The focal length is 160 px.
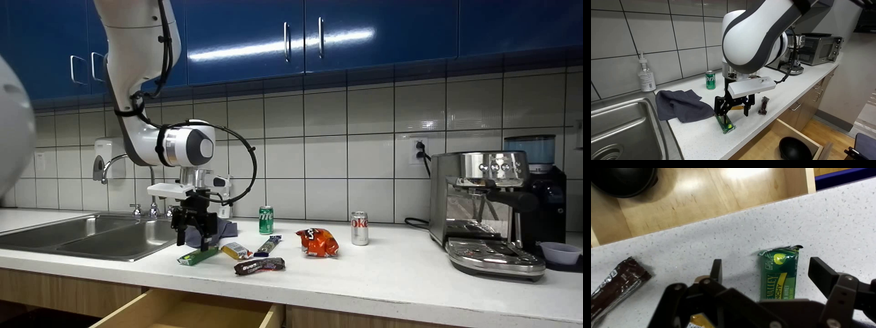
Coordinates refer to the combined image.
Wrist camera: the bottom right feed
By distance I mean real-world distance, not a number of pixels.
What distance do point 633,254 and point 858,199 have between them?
0.931ft

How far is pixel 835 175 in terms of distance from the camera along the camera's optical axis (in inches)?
21.21

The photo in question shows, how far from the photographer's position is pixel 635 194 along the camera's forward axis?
10.61 inches

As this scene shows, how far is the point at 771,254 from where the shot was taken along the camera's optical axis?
189 millimetres

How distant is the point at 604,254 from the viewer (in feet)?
0.656

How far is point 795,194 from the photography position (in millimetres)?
299

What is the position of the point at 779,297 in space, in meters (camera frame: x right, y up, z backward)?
(0.054, -0.062, -0.199)

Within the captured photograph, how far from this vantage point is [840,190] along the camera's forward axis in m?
0.193

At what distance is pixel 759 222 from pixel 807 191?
116 mm

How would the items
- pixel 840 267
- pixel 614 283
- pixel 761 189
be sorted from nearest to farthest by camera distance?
pixel 614 283
pixel 840 267
pixel 761 189

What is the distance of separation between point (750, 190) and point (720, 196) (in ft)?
0.213

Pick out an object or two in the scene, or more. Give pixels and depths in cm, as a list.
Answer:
- green bar (779, 274): 19.1 cm

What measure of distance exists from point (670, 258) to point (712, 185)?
19.0cm

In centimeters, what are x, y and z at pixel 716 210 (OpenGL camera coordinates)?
(-4.0, 7.5, -34.2)

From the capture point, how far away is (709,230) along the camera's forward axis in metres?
0.198

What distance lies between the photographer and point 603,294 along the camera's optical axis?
0.603 feet

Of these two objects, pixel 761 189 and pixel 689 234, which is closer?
pixel 689 234
